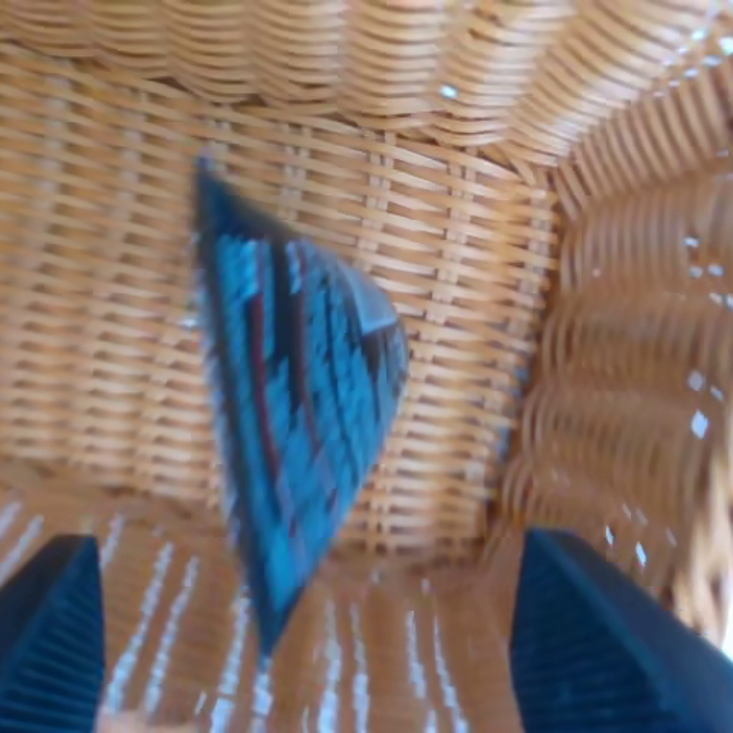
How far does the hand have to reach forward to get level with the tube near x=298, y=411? Around 1.9 inches.
